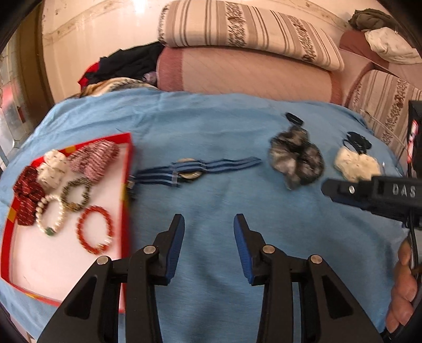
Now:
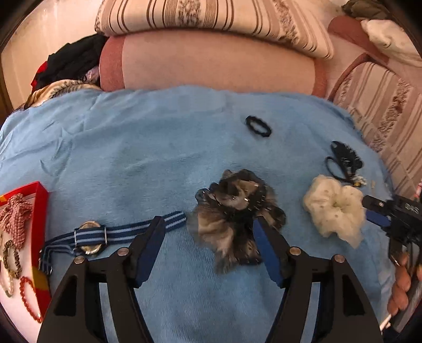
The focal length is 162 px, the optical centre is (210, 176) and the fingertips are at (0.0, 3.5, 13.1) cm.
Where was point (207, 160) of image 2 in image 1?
[266, 133]
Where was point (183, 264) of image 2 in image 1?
[263, 185]
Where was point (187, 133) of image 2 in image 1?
[248, 118]
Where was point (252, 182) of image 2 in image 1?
[302, 132]
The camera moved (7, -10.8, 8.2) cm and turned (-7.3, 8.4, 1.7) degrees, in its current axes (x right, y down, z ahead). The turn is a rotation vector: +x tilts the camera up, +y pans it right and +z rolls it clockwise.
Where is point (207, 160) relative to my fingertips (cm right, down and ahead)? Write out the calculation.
Same point in image 1: (266, 133)
Lens distortion: too large to triangulate
Depth ≈ 22.6 cm
Right of the camera = (x - centre x) × depth / focal length = (207 - 210) × 22.6 / 162 = -0.4 cm
Down from the camera = (y - centre y) × depth / focal length = (160 - 176) × 22.6 / 162 = -2.2 cm
From the fingertips = (right, down, depth) - fingertips = (-0.4, -2.2, 22.6) - (0.0, 3.5, 13.1) = (-0.4, -5.7, 9.5) cm
Between the fingers? no
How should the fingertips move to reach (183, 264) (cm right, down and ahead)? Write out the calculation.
Same point in image 1: (263, 185)
Lens distortion: too large to triangulate
Depth ≈ 14.9 cm
Right of the camera ≈ -2.8 cm
Down from the camera ≈ 9.1 cm
From the fingertips = (right, down, depth) - fingertips = (-2.8, 9.1, 14.9) - (0.0, 3.5, 13.1) = (-2.8, 5.6, 1.8) cm
Between the fingers? no
